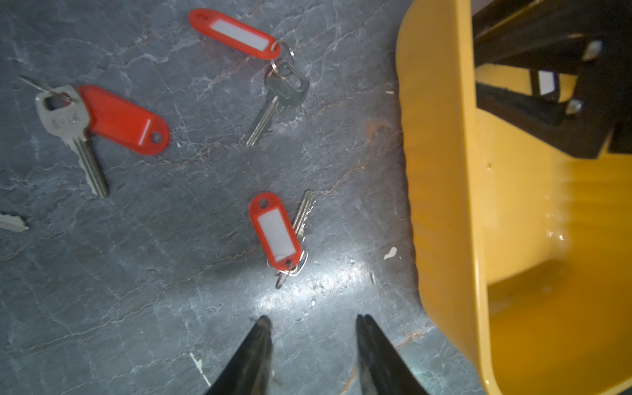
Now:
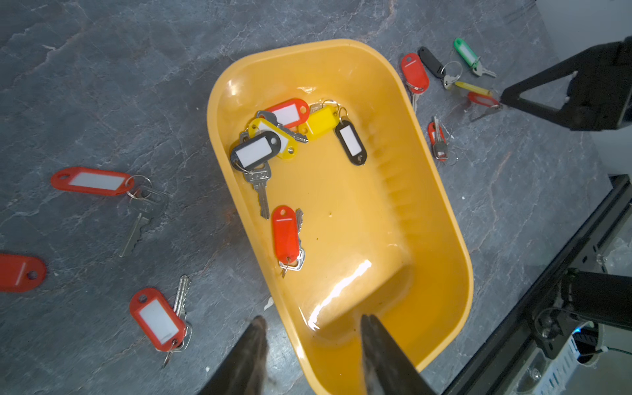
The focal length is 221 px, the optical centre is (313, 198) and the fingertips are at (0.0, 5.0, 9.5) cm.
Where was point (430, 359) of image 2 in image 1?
out of view
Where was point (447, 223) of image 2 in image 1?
out of view
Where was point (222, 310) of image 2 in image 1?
[340, 244]
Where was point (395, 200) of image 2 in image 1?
[572, 174]
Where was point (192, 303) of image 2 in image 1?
[311, 226]
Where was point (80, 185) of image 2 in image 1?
[222, 32]
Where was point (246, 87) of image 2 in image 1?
out of view
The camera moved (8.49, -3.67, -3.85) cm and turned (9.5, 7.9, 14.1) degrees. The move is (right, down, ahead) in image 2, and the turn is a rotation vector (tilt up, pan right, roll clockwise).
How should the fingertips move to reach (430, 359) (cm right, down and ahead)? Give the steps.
Same point in image 1: out of view, so can't triangulate
Estimated depth ≈ 17.1 cm
Right of the camera ≈ 9.1 cm
Down from the camera ≈ 11.7 cm
Offset = (right, down, depth) - fingertips = (9.1, 11.7, 17.1) - (0.0, 5.0, 9.5) = (9.1, 6.7, 7.6) cm
Would the fingertips close on that exact spot? no
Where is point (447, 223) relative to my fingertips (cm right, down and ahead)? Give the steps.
Same point in image 1: out of view, so can't triangulate
Estimated depth ≈ 19.8 cm
Right of the camera = (x - centre x) × depth / focal length = (447 - 313) × 19.8 / 221 = 12.0 cm
Down from the camera = (y - centre y) × depth / focal length = (223 - 198) × 19.8 / 221 = 2.2 cm
Offset = (right, down, depth) - fingertips = (12.0, 2.2, 19.8) - (0.0, 5.0, 9.5) = (12.0, -2.8, 10.3) cm
Would the fingertips close on that exact spot? no
